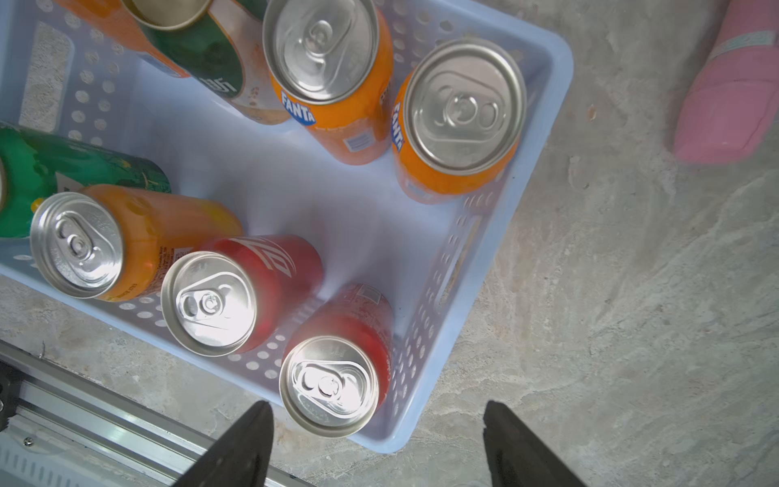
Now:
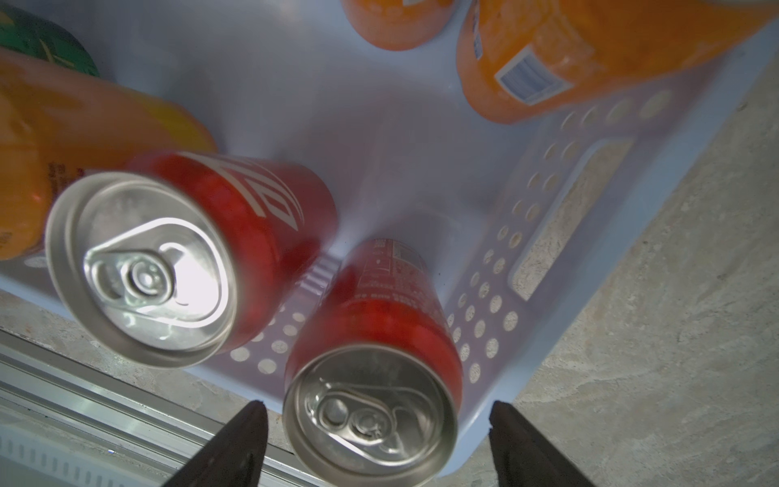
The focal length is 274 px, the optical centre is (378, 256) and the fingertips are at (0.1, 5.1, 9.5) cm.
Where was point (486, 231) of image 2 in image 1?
[428, 275]
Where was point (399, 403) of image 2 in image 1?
[346, 372]
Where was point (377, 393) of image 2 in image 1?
[334, 366]
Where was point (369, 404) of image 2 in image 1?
[329, 373]
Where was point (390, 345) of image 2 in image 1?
[339, 336]
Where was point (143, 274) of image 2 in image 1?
[208, 301]
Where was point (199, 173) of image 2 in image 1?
[238, 248]
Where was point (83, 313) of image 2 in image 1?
[172, 326]
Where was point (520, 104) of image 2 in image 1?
[424, 199]
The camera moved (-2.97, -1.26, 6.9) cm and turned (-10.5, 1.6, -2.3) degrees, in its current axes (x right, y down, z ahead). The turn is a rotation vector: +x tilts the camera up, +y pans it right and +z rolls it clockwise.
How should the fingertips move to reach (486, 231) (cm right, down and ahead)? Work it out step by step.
In image 1: (428, 275)
Lens distortion: small
With the camera's turn undone = (428, 275) rotated by (10.5, -1.6, 2.3) degrees = (420, 227)
Disparity in x = 420 - 486 = -66 px
Pixels from centre = 420 - 378 = 42 px
Depth = (focal length * move right - pixels from centre * move ahead) / disparity = (274 * (-2.97) - 42 * 6.9) / (-66) = (-813.78 - 289.8) / (-66) = -1103.58 / (-66) = 16.7 cm
Right of the camera = (x - centre x) * depth / focal length = (486 - 378) * 16.7 / 274 = 6.6 cm
Down from the camera = (y - centre y) * depth / focal length = (231 - 256) * 16.7 / 274 = -1.5 cm
Offset = (right, down, depth) - fingertips = (6.6, -1.5, 16.7) - (0.1, 5.1, 9.5) = (6.5, -6.6, 7.2) cm
Between the fingers? no
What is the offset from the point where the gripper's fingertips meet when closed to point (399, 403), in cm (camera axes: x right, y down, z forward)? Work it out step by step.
In image 1: (346, 372)
Lens distortion: small
With the camera's turn undone = (346, 372) rotated by (10.5, -1.6, 2.3) degrees = (337, 315)
Disparity in y = 315 - 403 = -88 px
Pixels from centre = 315 - 256 = 59 px
Depth = (focal length * move down - pixels from centre * move ahead) / disparity = (274 * (-1.26) - 59 * 6.9) / (-88) = (-345.24 - 407.1) / (-88) = -752.34 / (-88) = 8.5 cm
Right of the camera: about 0.6 cm
Down from the camera: about 4.3 cm
Offset = (right, down, depth) - fingertips = (0.6, 4.3, 8.5) - (0.1, 5.1, 9.5) = (0.5, -0.8, -1.0) cm
Between the fingers? maybe
